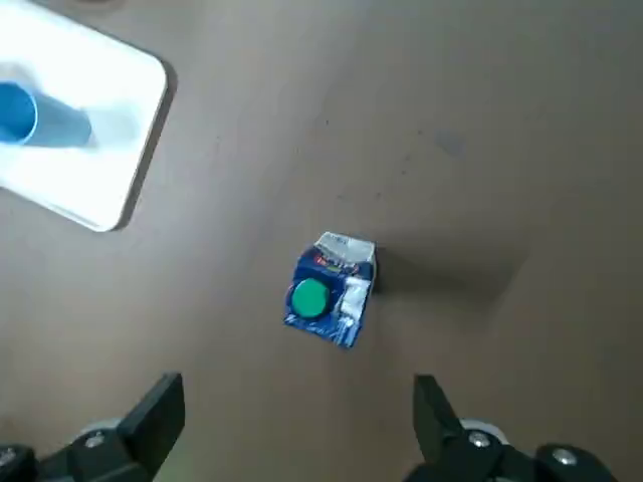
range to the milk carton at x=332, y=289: 354 millimetres
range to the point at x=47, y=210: 597 millimetres
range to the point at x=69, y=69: 560 millimetres
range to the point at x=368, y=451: 564 millimetres
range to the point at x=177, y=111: 552 millimetres
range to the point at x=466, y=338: 527 millimetres
